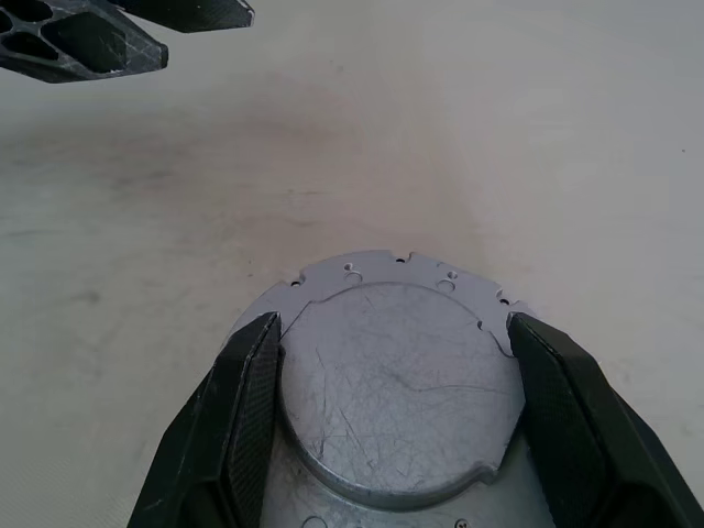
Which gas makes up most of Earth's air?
Nitrogen

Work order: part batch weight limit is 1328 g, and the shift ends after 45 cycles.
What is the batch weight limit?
1328 g

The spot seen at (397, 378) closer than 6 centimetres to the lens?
no

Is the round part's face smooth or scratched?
Scratched

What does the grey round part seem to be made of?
Metal

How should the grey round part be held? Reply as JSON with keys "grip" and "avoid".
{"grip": "hold evenly from both sides", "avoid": "scraping the flat face"}

